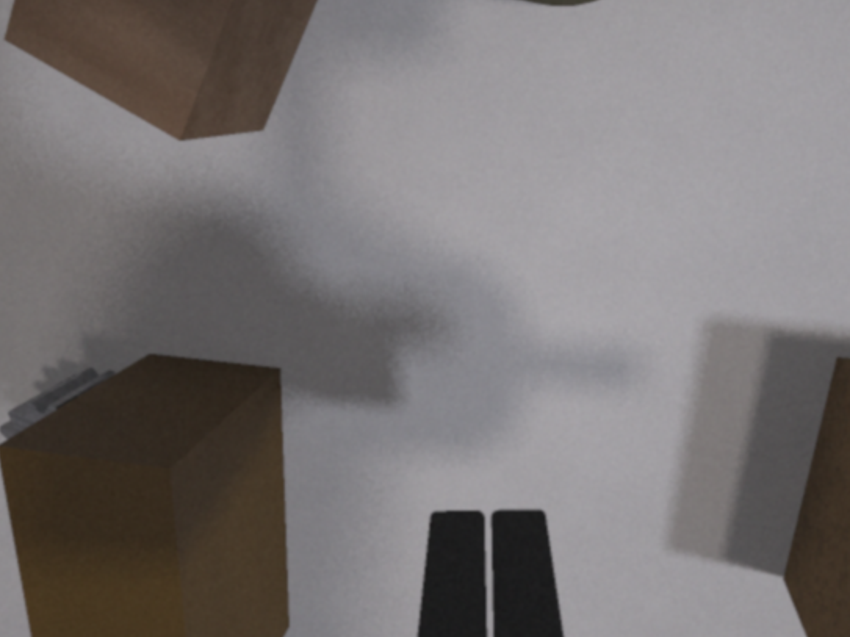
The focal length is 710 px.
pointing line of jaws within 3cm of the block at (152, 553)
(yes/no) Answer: no
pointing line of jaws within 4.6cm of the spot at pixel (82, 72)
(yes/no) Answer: no
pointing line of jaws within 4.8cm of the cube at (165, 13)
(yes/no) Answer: no
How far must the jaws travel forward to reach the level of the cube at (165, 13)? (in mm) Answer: Something like 38mm.
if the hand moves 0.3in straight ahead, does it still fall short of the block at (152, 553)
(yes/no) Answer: yes
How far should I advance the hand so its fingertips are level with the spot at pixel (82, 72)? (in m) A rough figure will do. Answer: Estimated 0.04m.
